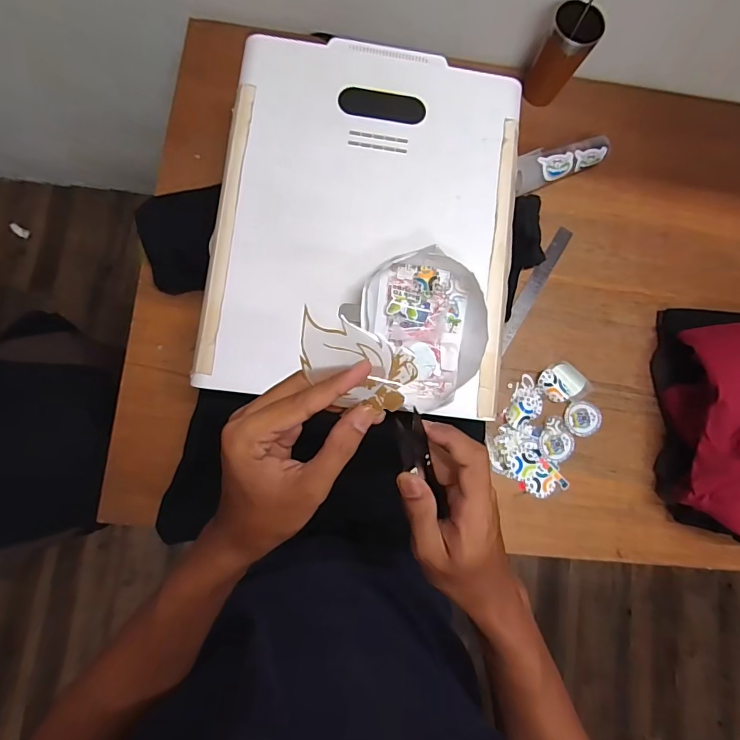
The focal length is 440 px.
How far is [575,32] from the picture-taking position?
0.713 metres

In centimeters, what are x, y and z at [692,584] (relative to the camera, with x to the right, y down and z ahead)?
(112.3, 74.6, 151.6)

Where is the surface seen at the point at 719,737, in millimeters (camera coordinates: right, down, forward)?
(1189, 1249, 1481)

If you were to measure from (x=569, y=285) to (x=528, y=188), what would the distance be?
0.619 feet

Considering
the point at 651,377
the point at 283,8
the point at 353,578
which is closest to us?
the point at 353,578

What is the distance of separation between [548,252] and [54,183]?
174.7cm

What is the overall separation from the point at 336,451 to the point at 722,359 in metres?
0.689

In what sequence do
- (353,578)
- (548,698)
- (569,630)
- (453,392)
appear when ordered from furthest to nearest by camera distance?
1. (569,630)
2. (453,392)
3. (353,578)
4. (548,698)

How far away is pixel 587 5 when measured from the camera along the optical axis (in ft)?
2.302

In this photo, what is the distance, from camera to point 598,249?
0.793 meters

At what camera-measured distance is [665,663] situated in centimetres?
148.3

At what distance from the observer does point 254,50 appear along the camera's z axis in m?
0.602

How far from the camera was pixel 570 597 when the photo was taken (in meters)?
1.475

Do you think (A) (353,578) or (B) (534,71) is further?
(B) (534,71)

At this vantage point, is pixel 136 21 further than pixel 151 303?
Yes

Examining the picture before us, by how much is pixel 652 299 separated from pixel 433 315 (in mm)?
508

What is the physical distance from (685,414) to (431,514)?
0.622m

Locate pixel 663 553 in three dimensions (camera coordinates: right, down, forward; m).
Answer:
(0.504, 0.314, 0.747)

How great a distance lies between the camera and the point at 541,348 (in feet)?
2.500

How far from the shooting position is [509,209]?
614mm

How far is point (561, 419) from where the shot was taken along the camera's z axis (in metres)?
0.746

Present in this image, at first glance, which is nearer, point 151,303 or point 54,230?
point 151,303

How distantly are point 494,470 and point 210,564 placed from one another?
1.798ft
